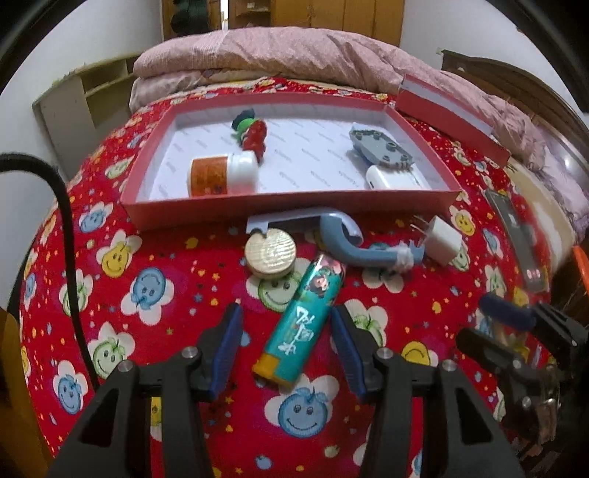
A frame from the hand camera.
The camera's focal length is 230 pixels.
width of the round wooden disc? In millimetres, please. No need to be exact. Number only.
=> 30
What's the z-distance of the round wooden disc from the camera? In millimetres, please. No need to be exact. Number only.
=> 132
